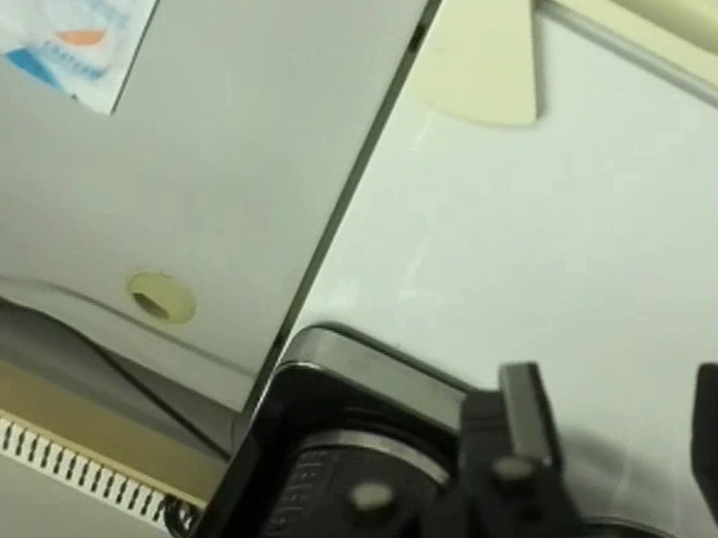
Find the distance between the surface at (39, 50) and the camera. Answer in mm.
797 mm
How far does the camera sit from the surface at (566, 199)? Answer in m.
0.535 m
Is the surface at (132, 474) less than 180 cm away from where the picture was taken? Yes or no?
yes
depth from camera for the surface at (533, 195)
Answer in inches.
21.3 in
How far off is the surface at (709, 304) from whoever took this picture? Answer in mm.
542 mm
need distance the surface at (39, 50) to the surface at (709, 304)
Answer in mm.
556 mm
